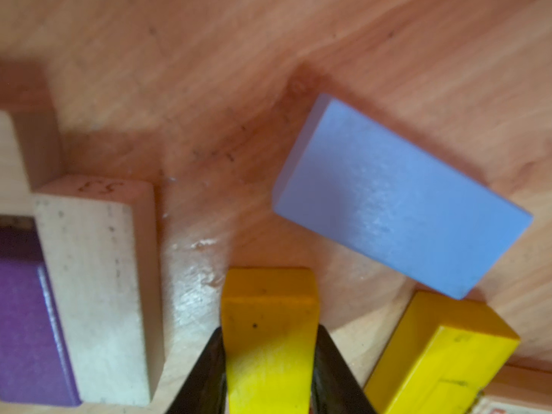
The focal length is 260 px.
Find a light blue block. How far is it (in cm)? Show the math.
Position in the image: (399, 205)
Edge pixels: (368, 257), (428, 153)
Span in the image = sqrt((428 - 368)**2 + (257 - 153)**2) = 120 px
Physical span ~ 2.8 cm
Distance from the camera = focal length * physical span / span in the image = 260 * 2.8 / 120 = 6.1 cm
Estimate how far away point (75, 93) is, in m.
0.068
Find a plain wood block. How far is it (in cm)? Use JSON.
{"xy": [99, 288], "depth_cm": 7.4}
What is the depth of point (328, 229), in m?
0.066
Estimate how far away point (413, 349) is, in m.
0.086
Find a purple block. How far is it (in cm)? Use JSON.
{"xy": [7, 319], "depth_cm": 7.8}
